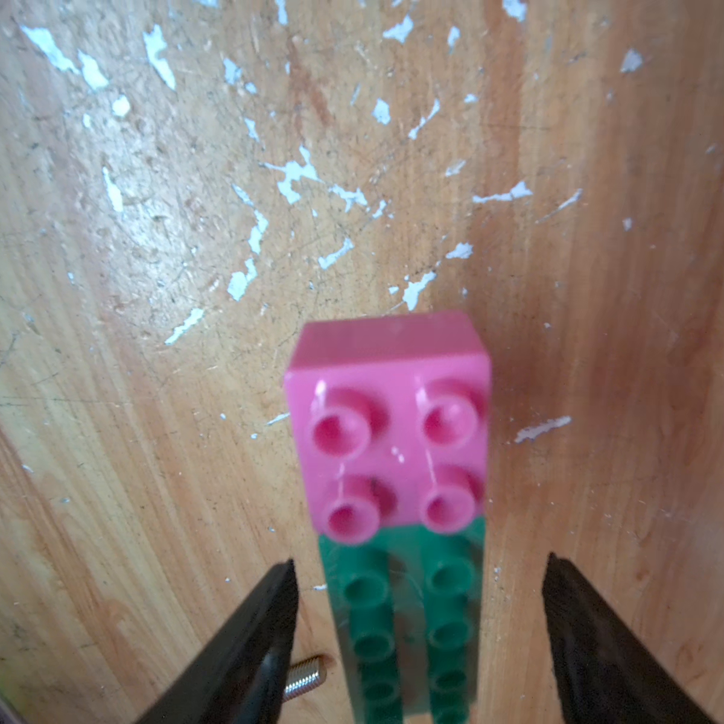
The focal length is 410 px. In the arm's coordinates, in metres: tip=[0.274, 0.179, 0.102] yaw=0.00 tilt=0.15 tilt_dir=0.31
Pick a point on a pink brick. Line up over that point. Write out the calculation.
Pink brick: pixel (393, 431)
Where the gripper would land: (424, 584)
Error right in the image ≈ -0.007 m
Error up in the image ≈ 0.047 m
Image right, in the arm's axes = (cos(yaw), sin(yaw)) = (cos(0.00), sin(0.00)) = (1.000, 0.000)
Image up, in the arm's axes = (-sin(yaw), cos(yaw)) = (0.000, 1.000)
Move = error right × image right + error up × image up = -0.007 × (1.000, 0.000) + 0.047 × (0.000, 1.000) = (-0.007, 0.047) m
Target = tip + move = (0.274, 0.179) + (-0.007, 0.047) = (0.267, 0.226) m
Distance to move = √((-0.007)² + 0.047²) = 0.048 m
Lined up to begin with (within 0.02 m)? 0.048 ≥ 0.02, so no
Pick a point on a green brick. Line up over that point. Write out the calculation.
Green brick: pixel (407, 628)
Where the gripper would land: (424, 584)
Error right in the image ≈ -0.005 m
Error up in the image ≈ 0.004 m
Image right, in the arm's axes = (cos(yaw), sin(yaw)) = (cos(0.00), sin(0.00)) = (1.000, 0.000)
Image up, in the arm's axes = (-sin(yaw), cos(yaw)) = (0.000, 1.000)
Move = error right × image right + error up × image up = -0.005 × (1.000, 0.000) + 0.004 × (0.000, 1.000) = (-0.005, 0.004) m
Target = tip + move = (0.274, 0.179) + (-0.005, 0.004) = (0.269, 0.183) m
Distance to move = √((-0.005)² + 0.004²) = 0.006 m
Lined up to begin with (within 0.02 m)? 0.006 < 0.02, so yes
